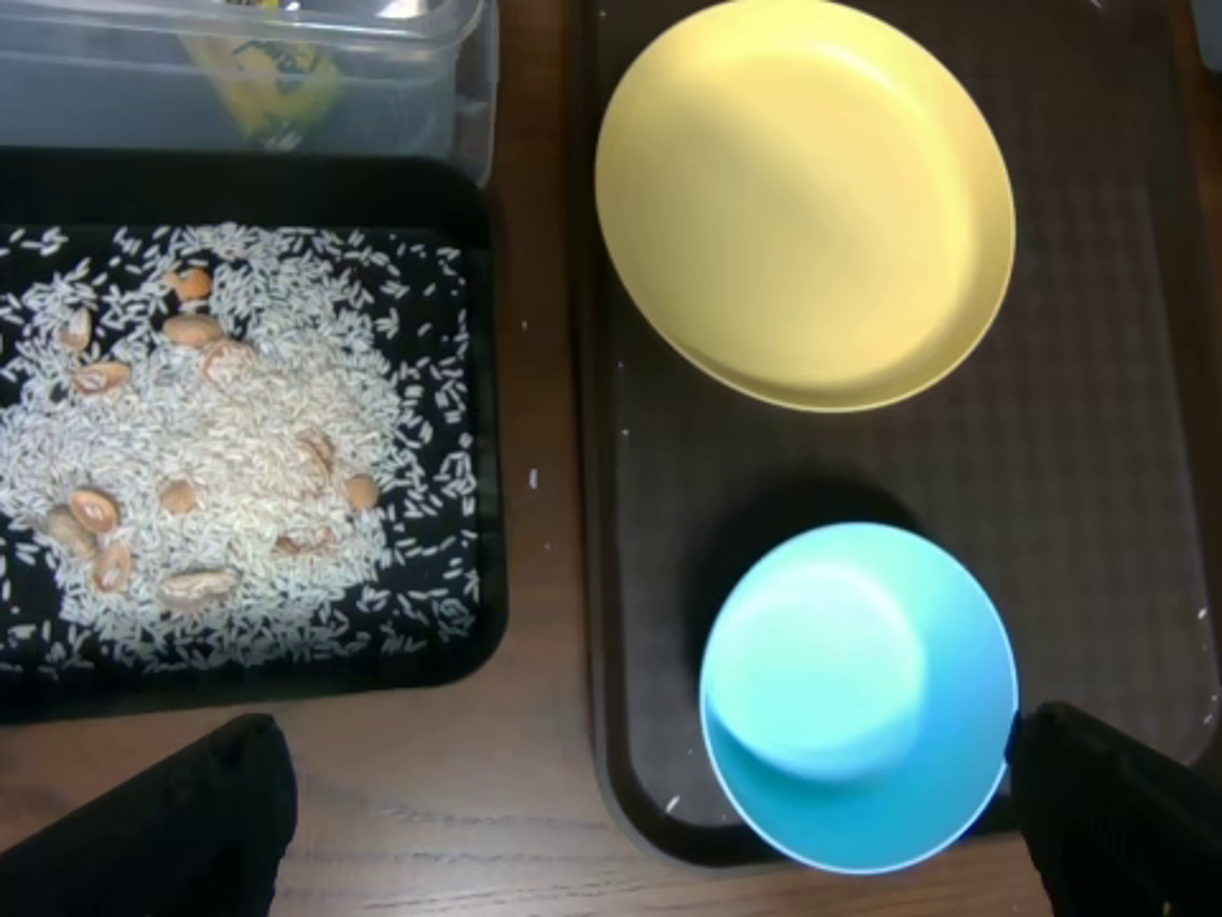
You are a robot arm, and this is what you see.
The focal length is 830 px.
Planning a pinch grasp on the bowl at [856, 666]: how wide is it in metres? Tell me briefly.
The width of the bowl at [856, 666] is 0.115 m.
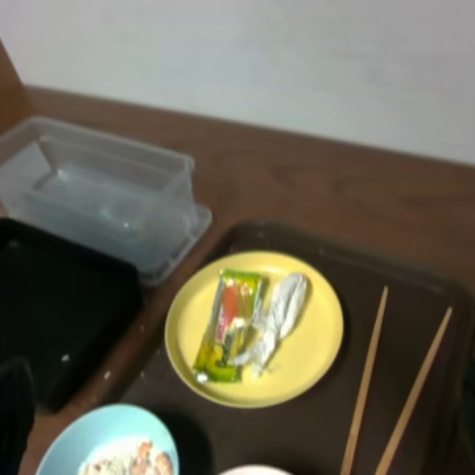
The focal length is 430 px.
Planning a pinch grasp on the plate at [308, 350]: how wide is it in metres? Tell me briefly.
The width of the plate at [308, 350] is 0.184 m.
